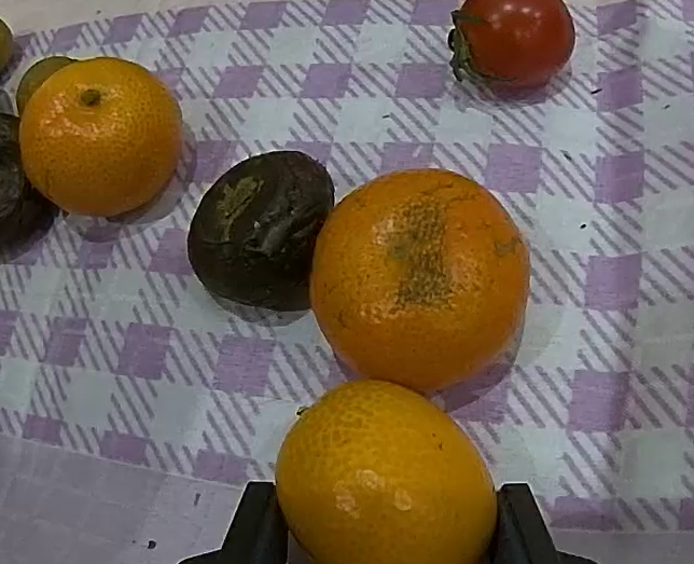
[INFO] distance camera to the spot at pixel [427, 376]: 11.5 cm
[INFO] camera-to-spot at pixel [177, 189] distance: 17.0 cm
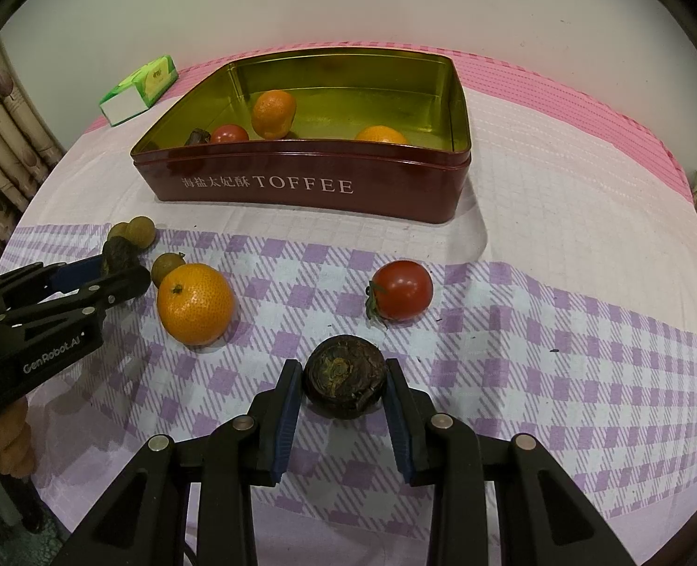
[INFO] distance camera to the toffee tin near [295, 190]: 16.3 cm
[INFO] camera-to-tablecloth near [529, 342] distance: 12.0 cm
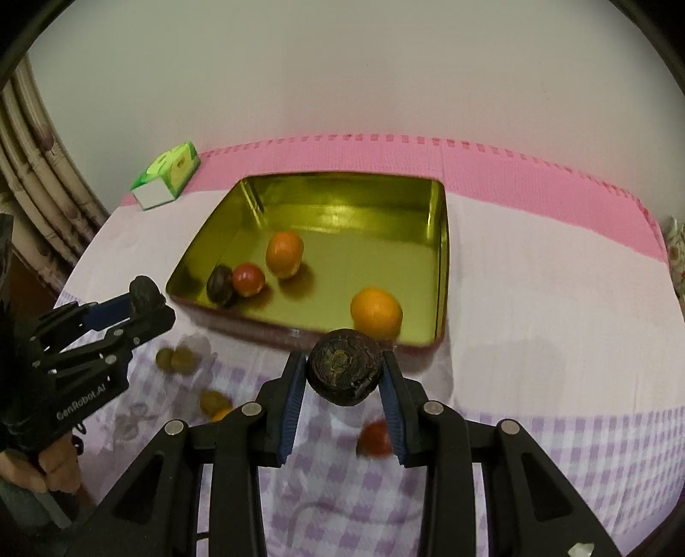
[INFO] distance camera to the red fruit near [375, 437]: 14.6 cm
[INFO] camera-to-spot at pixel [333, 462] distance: 15.9 cm
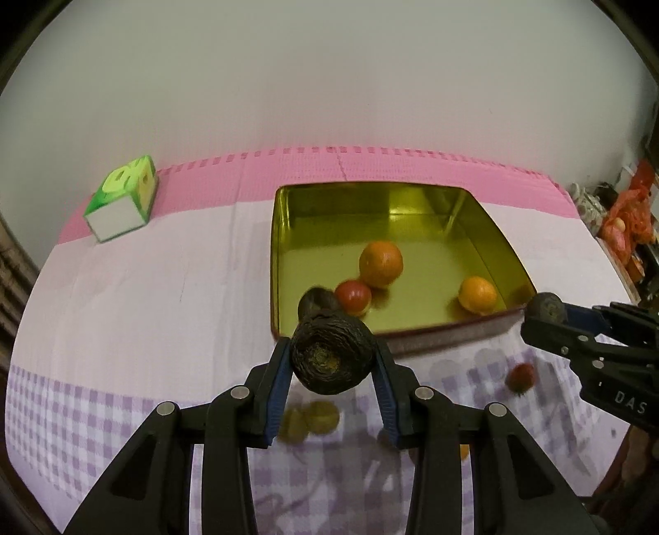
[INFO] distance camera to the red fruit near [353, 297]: 20.2 cm
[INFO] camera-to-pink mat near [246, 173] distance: 35.8 cm
